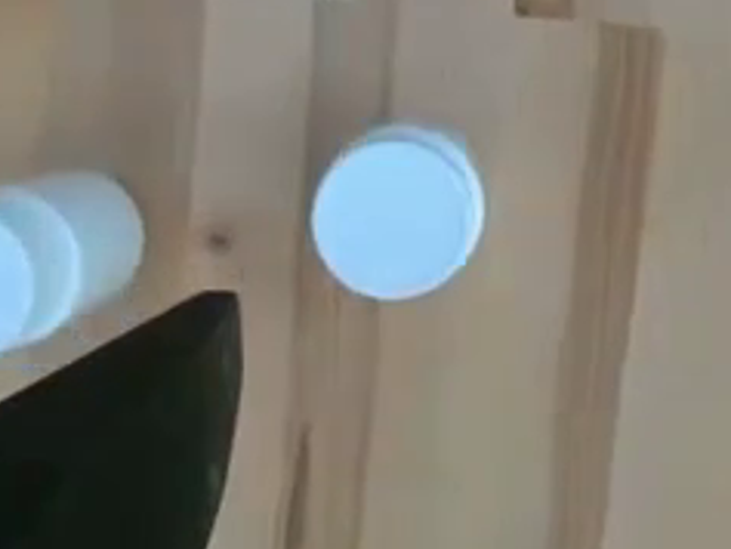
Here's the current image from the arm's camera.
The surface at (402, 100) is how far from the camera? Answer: 11.3 inches
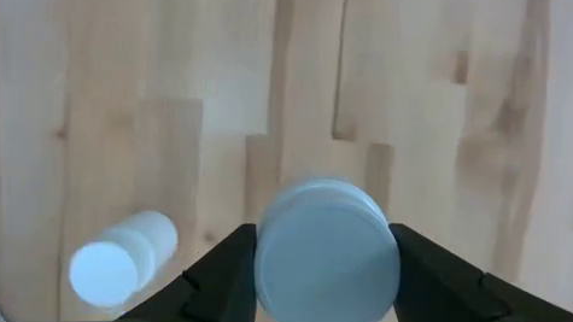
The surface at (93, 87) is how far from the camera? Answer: 10.3 inches
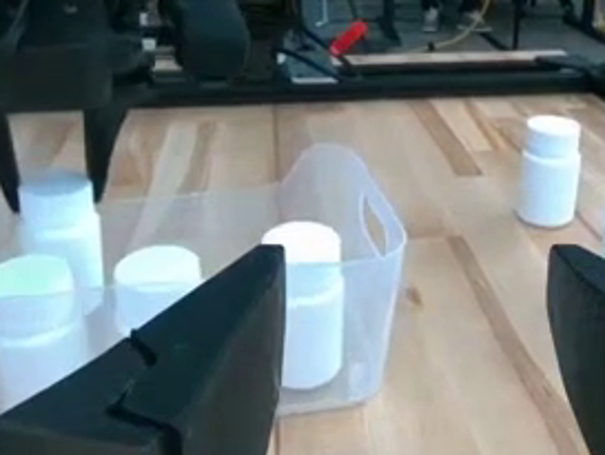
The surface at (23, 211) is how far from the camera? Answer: 14.8 inches
